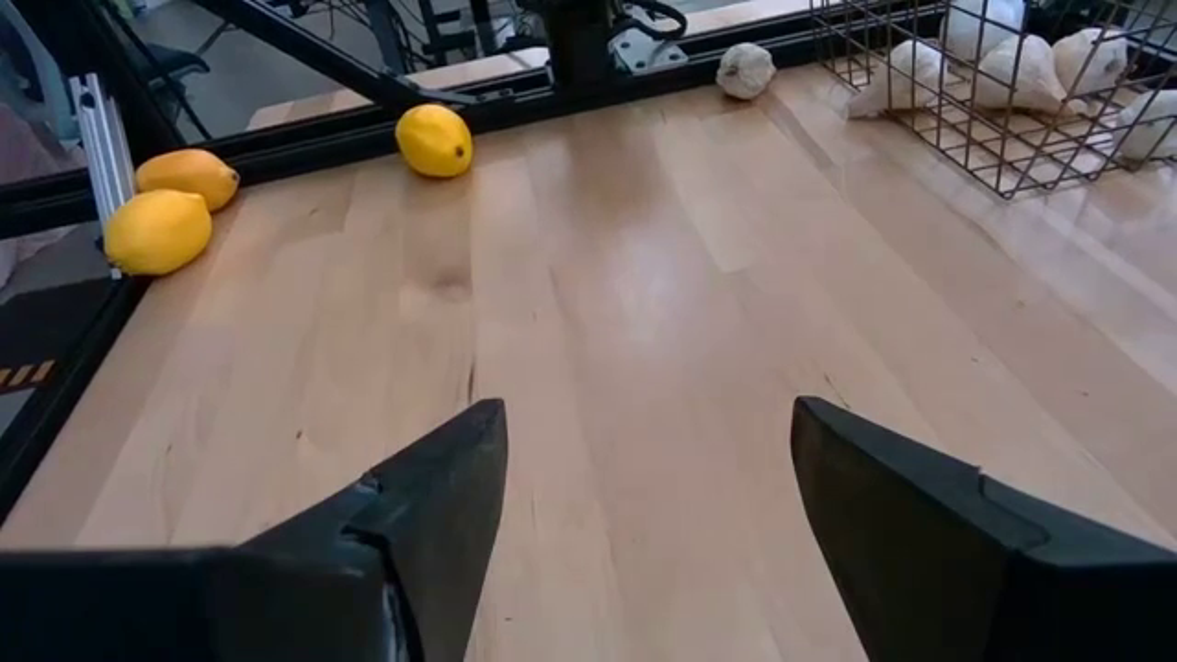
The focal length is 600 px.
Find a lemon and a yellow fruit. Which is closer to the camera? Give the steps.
Lemon: pixel (160, 227), depth ≈ 39.6 cm
Yellow fruit: pixel (434, 140), depth ≈ 43.8 cm
Depths: 39.6 < 43.8
Closer to the camera: lemon
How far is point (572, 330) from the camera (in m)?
0.32
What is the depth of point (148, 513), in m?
0.27
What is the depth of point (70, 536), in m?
0.27
